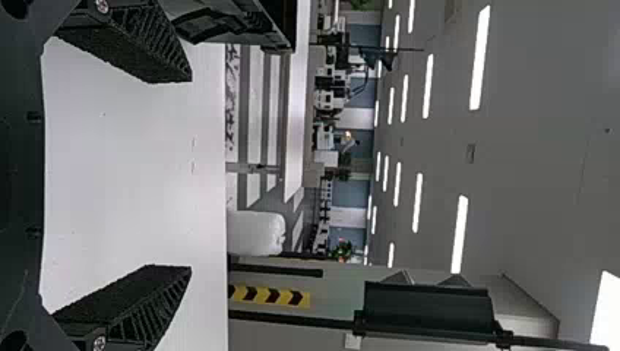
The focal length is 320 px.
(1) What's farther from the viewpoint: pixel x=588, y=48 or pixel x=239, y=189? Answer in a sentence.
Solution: Pixel x=239, y=189 is the more distant one.
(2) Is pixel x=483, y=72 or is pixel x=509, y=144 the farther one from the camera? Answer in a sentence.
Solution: Pixel x=483, y=72, it's more distant.
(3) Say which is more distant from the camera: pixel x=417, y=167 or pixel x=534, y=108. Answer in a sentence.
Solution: Pixel x=417, y=167 is deeper.
